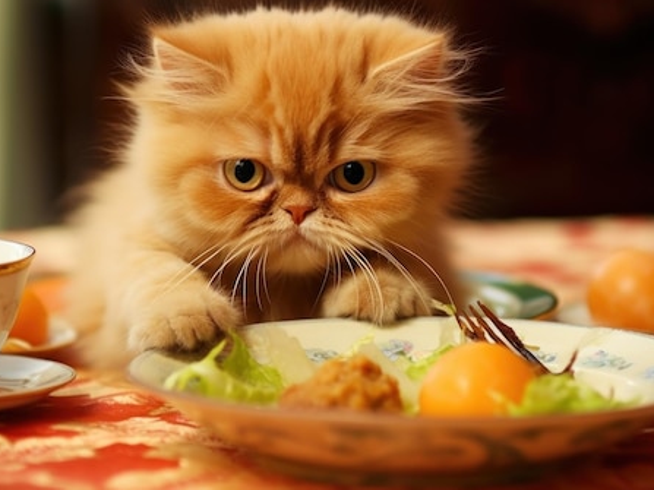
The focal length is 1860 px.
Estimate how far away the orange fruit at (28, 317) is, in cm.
65.7
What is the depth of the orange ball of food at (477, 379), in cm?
50.5
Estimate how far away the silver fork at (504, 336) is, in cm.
55.6
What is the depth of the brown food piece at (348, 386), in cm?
50.0
